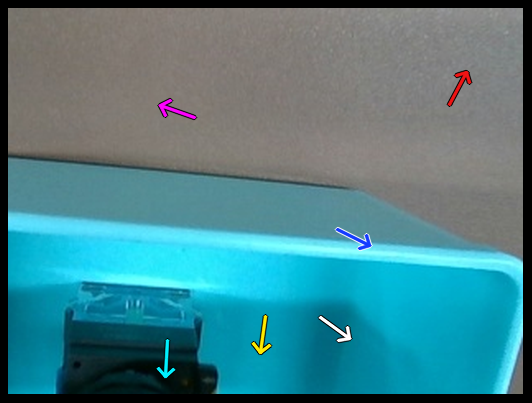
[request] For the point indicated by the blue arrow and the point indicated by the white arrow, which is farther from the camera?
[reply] The point indicated by the white arrow is farther.
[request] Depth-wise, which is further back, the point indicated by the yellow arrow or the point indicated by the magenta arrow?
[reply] The point indicated by the yellow arrow.
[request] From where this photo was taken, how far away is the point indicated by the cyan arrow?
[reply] Approximately 6in.
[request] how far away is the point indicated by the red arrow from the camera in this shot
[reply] 7in or so.
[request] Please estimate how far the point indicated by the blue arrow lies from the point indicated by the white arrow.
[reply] 3in
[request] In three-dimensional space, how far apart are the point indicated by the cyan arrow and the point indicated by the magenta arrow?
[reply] approx 3in
